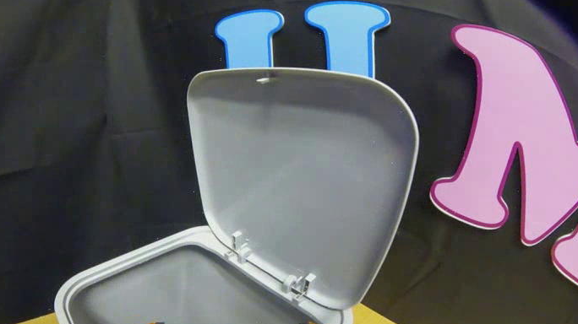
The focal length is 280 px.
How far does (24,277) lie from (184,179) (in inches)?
36.51

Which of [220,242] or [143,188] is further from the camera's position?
[143,188]

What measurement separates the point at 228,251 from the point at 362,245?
14.9 cm

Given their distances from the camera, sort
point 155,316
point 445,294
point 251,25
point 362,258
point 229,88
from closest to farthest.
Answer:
point 362,258, point 229,88, point 155,316, point 445,294, point 251,25

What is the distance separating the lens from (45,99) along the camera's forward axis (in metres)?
0.455

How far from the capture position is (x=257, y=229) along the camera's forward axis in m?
0.226

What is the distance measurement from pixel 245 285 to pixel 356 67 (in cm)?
34.5

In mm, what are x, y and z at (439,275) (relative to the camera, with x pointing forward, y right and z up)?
(338, 247, -174)

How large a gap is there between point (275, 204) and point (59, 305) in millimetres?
212

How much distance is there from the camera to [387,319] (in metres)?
0.428

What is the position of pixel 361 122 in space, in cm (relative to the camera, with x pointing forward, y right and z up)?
(14.1, 3.9, 2.5)

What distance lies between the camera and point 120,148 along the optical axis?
1.910 ft

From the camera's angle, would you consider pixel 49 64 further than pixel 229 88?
Yes

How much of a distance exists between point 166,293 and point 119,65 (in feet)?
1.958

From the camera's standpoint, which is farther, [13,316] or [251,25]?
[13,316]

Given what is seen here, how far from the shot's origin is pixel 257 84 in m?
0.170

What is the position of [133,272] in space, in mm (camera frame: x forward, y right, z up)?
(215, -154, -121)

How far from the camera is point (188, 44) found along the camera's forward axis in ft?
1.654

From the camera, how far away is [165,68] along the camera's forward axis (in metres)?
0.561

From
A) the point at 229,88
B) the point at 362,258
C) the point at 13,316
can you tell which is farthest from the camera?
the point at 13,316

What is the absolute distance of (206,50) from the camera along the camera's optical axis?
18.92 inches

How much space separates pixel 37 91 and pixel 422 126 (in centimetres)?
81.3

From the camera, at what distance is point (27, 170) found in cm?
50.0
